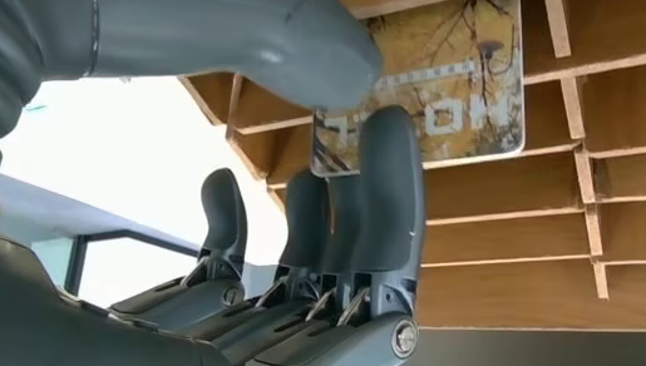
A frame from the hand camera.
Q: Okay, the spot at <514, 272> versus the spot at <592, 115>: which one's closer to the camera?
A: The spot at <592, 115>
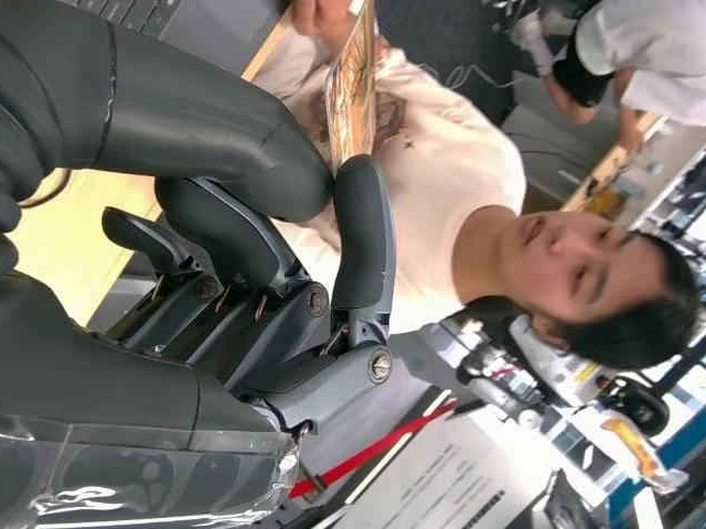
Q: Okay, the spot at <634, 71> versus the spot at <104, 190>: which one's closer to the camera?
A: The spot at <104, 190>
